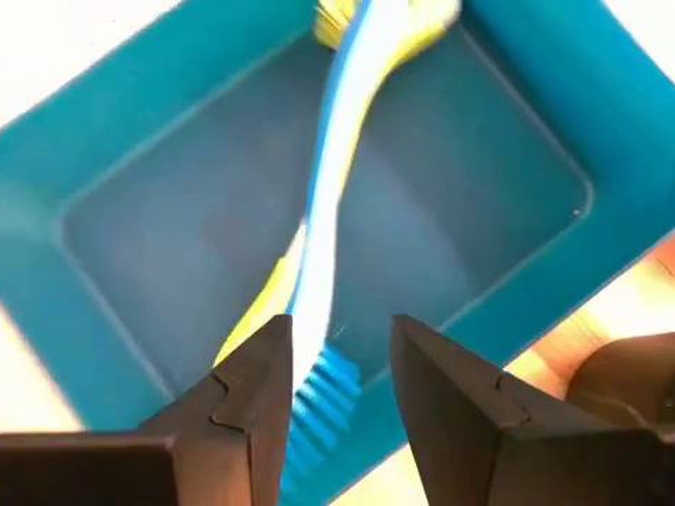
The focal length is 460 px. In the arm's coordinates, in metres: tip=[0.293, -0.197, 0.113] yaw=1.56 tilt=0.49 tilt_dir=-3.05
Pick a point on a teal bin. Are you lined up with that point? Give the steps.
Teal bin: pixel (633, 156)
Where the gripper would land: (339, 321)
Error right in the image ≈ 0.132 m
Error up in the image ≈ 0.073 m
Image right, in the arm's axes = (cos(yaw), sin(yaw)) = (cos(1.56), sin(1.56)) = (0.011, 1.000)
Image up, in the arm's axes = (-sin(yaw), cos(yaw)) = (-1.000, 0.011)
Move = error right × image right + error up × image up = 0.132 × (0.011, 1.000) + 0.073 × (-1.000, 0.011) = (-0.072, 0.133) m
Target = tip + move = (0.293, -0.197) + (-0.072, 0.133) = (0.221, -0.064) m
Distance to move = √((-0.072)² + 0.133²) = 0.151 m
Lined up (within 0.02 m)? 0.151 ≥ 0.02, so no
